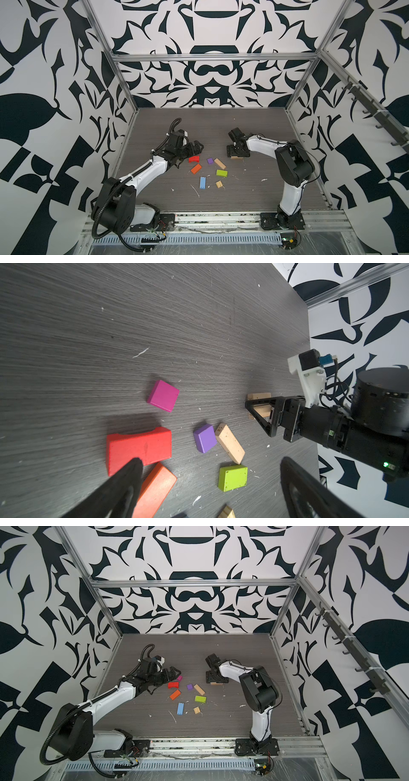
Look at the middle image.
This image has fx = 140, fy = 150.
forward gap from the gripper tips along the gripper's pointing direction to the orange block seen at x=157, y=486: 3.8 cm
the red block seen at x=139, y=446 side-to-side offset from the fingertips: left by 7.0 cm
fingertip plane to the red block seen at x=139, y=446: 4.3 cm
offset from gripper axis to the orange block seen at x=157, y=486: left by 6.0 cm, down by 8.6 cm
